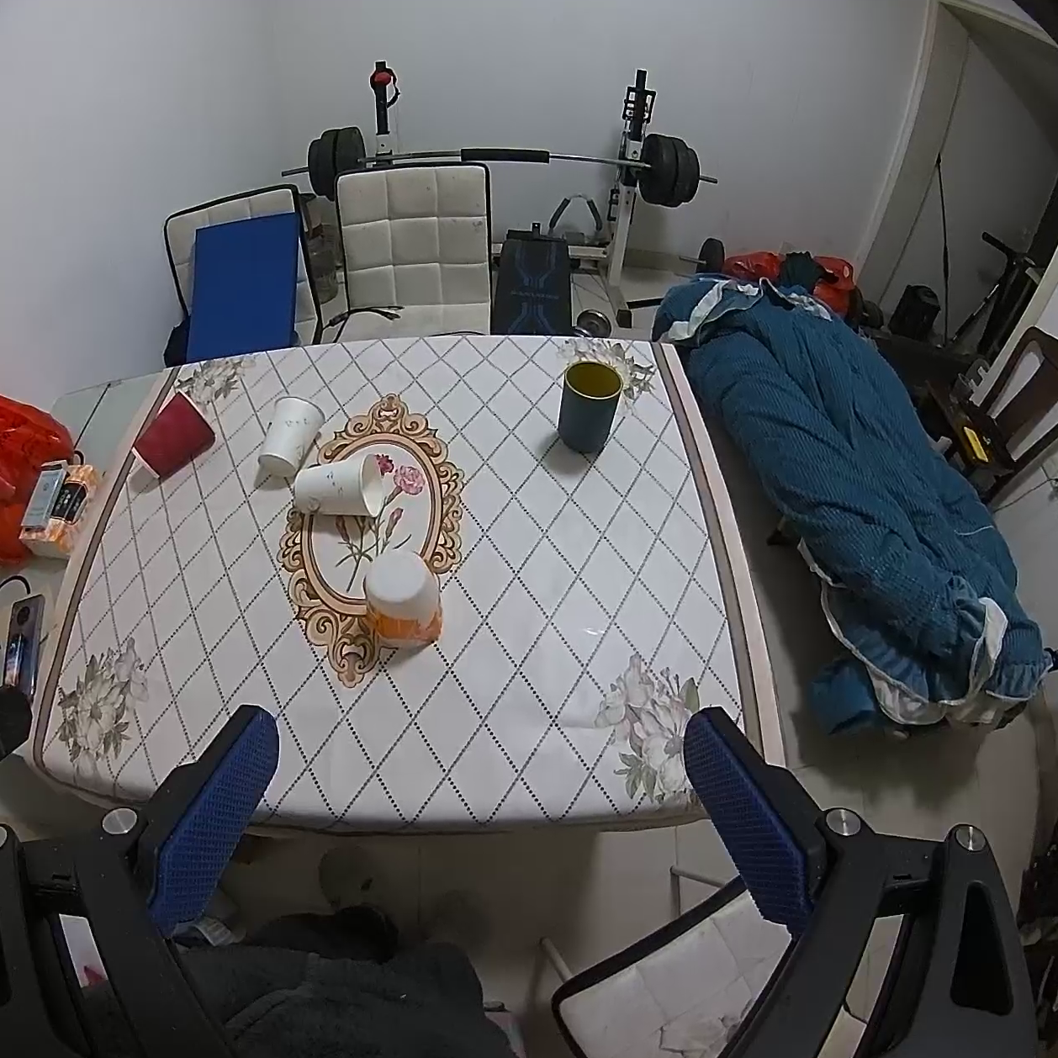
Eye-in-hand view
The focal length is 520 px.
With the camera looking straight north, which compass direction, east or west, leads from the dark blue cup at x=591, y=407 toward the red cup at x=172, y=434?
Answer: west
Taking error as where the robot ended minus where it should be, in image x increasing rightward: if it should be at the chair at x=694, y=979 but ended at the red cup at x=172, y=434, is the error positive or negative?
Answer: negative
